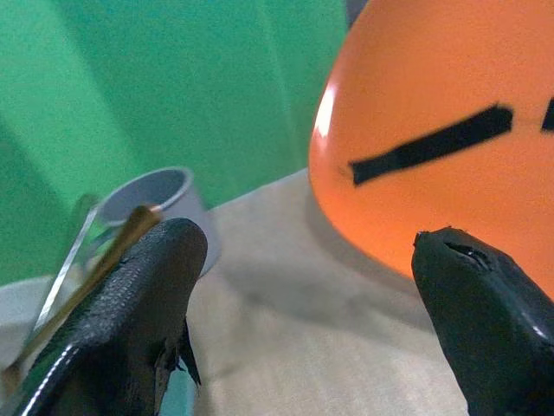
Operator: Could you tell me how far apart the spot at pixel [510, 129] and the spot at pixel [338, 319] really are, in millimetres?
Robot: Roughly 150 mm
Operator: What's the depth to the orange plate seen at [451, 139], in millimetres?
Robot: Roughly 207 mm
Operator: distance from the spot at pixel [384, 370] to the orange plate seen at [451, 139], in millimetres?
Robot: Roughly 139 mm
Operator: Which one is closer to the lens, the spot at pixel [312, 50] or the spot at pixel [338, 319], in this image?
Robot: The spot at pixel [338, 319]
